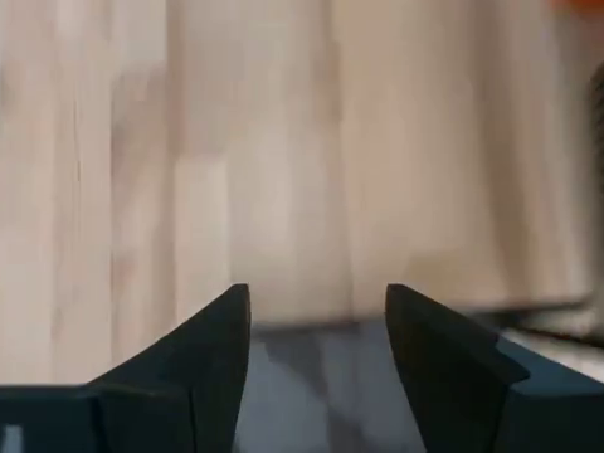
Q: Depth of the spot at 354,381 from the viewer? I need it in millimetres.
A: 311 millimetres
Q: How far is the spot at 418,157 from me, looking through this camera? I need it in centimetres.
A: 33 centimetres
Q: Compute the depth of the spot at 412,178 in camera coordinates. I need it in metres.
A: 0.33 metres
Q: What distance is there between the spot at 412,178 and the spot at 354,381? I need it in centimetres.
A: 17 centimetres
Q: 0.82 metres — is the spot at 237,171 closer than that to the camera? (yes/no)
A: yes
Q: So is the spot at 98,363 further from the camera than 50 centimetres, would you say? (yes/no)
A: no
